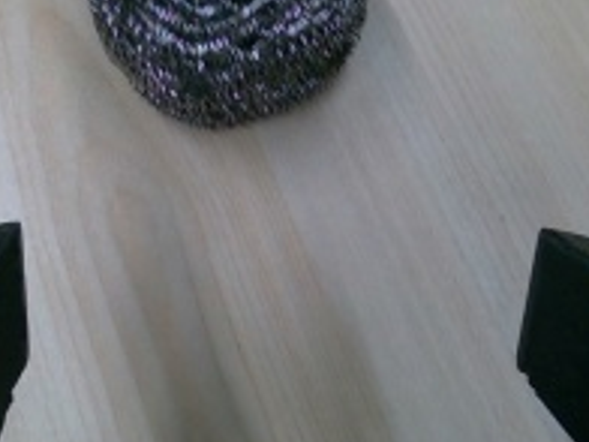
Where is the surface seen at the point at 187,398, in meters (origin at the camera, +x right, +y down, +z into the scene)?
(-0.024, 0.039, 0.140)

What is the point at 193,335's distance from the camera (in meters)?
0.143

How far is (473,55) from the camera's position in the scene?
165 mm

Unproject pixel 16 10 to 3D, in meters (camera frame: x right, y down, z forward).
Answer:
(-0.070, -0.053, 0.155)

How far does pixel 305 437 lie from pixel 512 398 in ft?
0.150

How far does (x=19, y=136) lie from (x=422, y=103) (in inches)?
3.80

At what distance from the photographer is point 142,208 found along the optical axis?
5.82 inches

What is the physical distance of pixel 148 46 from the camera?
121mm

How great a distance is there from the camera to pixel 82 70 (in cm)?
15.3

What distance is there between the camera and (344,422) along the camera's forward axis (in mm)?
143

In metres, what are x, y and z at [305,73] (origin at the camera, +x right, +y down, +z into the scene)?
(0.002, -0.030, 0.134)

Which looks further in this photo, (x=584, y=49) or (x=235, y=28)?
(x=584, y=49)

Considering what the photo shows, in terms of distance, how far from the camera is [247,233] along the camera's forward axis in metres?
0.150

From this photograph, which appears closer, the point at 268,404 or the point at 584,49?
the point at 268,404

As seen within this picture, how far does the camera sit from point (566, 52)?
16.7 cm

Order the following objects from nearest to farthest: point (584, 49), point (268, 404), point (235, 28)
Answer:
point (235, 28), point (268, 404), point (584, 49)

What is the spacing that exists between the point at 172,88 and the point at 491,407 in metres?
0.096

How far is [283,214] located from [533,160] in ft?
0.196

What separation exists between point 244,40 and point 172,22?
14mm

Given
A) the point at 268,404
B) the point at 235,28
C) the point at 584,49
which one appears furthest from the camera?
the point at 584,49

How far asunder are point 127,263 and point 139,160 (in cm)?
2.4

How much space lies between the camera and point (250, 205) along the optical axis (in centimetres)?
15.1

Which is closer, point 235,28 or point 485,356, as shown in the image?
point 235,28
